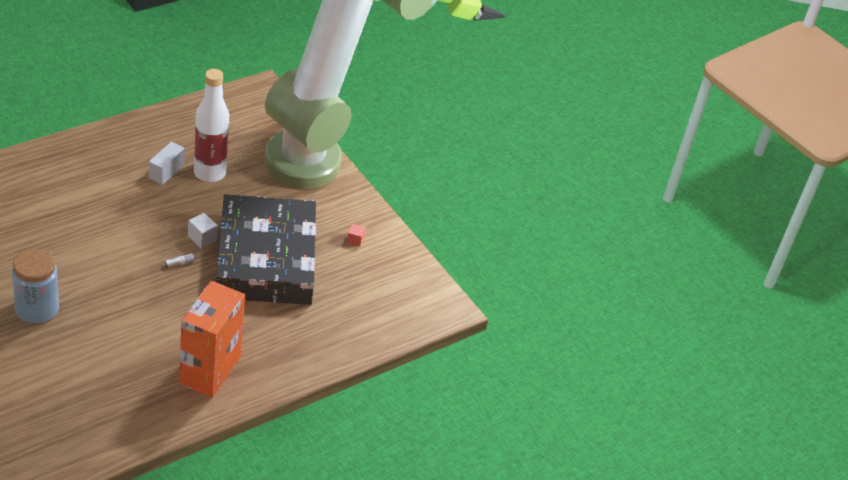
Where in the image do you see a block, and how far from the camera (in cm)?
(202, 230), 260.5 cm

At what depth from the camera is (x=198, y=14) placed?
4395mm

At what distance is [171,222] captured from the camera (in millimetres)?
2667

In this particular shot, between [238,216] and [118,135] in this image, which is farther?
[118,135]

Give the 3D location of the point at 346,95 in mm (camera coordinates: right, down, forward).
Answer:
(-221, -411, 4220)

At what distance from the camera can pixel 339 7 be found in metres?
2.580

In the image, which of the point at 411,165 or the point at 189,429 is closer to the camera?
the point at 189,429

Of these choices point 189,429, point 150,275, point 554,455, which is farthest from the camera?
point 554,455

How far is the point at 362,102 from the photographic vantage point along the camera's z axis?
420.7 centimetres

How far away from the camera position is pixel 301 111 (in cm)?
267.2

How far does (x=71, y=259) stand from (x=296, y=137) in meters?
0.458

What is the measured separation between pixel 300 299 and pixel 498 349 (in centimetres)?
113.3

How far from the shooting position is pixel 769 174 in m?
4.224

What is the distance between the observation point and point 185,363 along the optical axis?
93.11 inches

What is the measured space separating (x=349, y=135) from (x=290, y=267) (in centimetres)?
158.2

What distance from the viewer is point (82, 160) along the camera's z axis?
108.27 inches

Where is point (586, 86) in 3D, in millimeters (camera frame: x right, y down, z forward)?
(483, -456, 4401)

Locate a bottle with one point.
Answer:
[211, 131]

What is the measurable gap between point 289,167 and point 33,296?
1.871 ft
